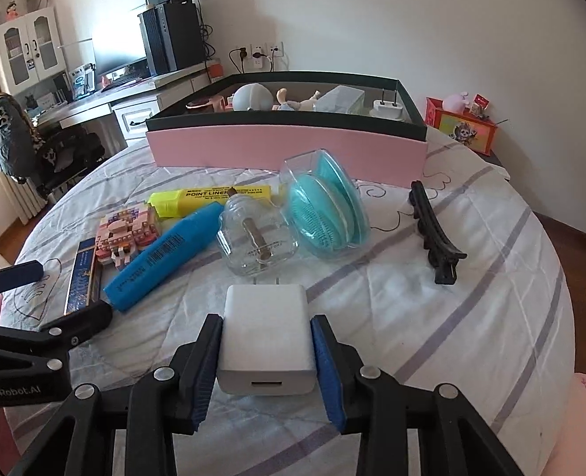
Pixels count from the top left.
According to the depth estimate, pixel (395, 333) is 0.126 meters from the camera.
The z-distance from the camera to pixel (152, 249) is 0.158 meters.
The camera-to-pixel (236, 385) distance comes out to 0.095 meters.
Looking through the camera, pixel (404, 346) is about 0.120 meters away.
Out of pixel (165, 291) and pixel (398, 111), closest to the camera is pixel (165, 291).
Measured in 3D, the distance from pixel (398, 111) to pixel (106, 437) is 0.294 meters.
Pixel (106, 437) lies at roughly 0.048 meters from the camera.
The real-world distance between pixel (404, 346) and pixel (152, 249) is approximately 0.158 meters.
